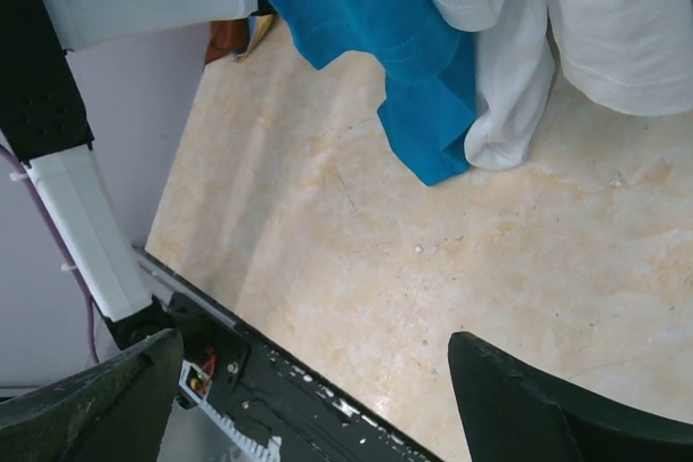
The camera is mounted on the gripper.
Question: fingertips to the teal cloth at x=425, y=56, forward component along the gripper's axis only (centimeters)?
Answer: Still 10.8 cm.

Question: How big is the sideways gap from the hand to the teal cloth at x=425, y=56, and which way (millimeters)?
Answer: Should be 45 mm right.

